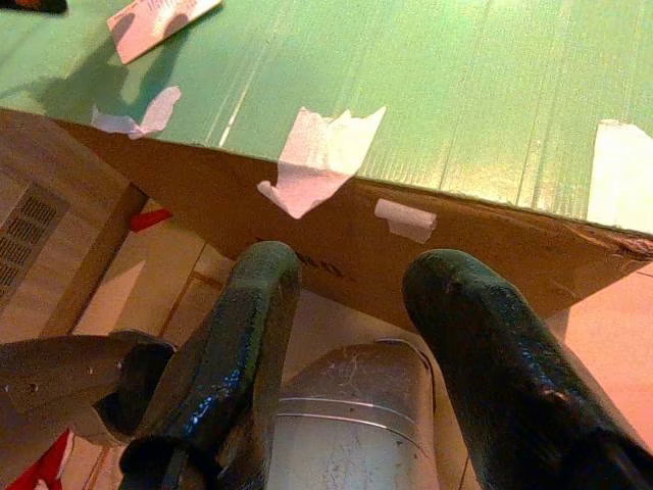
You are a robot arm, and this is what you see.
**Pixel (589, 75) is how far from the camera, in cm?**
19.9 centimeters

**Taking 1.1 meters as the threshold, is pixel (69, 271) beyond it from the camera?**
no

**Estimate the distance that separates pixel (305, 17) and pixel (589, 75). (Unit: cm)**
16.0 centimeters

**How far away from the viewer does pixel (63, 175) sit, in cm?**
65.9 centimeters

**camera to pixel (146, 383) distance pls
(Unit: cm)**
34.0 centimeters

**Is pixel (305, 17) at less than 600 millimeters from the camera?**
yes

